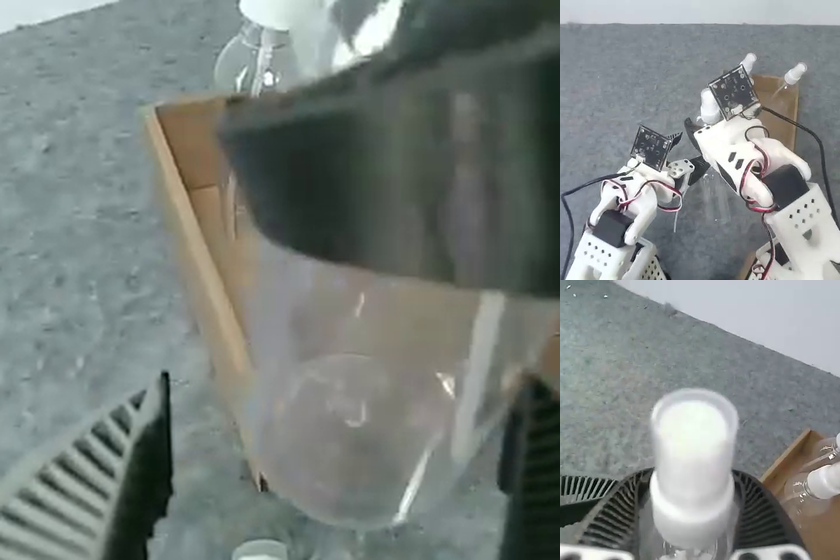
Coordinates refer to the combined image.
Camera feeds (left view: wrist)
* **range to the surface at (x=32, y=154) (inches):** 17.7
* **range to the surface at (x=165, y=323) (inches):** 14.2
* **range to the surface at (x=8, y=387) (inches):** 13.3
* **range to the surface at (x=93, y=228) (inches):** 16.0
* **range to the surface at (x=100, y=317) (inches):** 14.4
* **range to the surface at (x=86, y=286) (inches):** 14.9
